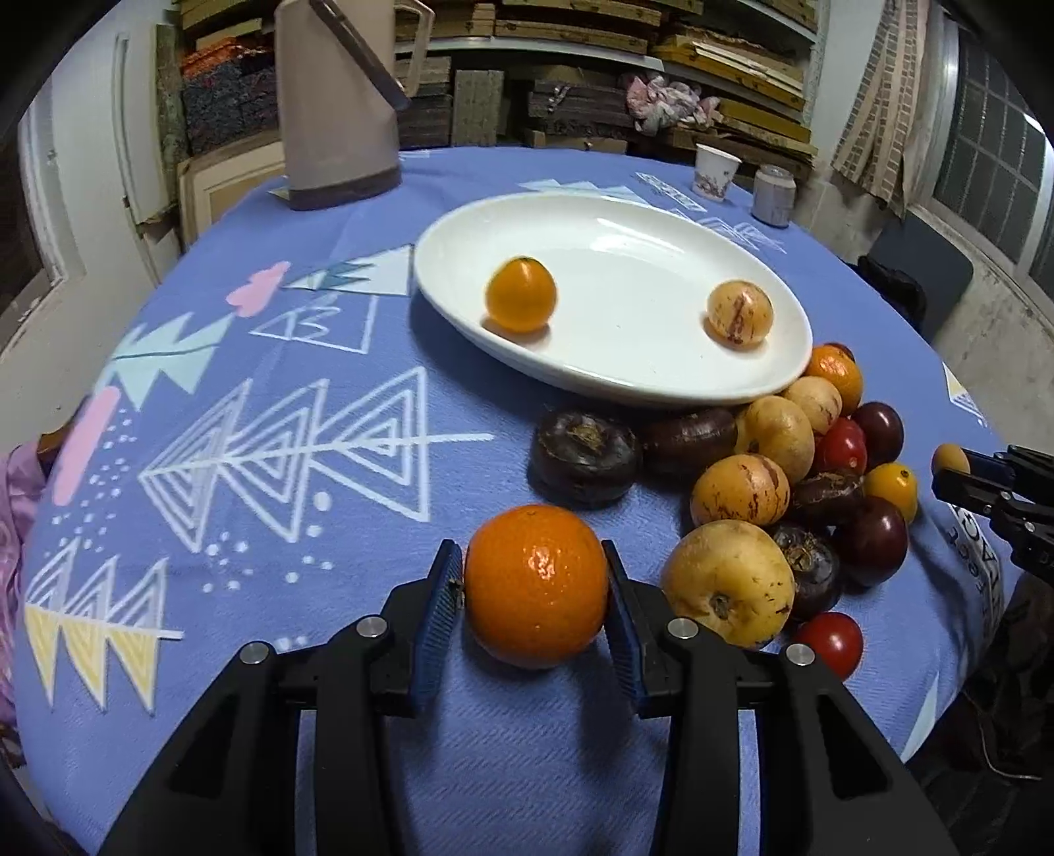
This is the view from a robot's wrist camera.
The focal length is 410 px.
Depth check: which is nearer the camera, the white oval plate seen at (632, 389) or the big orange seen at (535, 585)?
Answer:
big orange
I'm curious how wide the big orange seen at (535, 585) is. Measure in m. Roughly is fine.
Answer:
0.04
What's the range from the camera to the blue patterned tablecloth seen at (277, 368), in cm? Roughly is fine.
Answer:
20
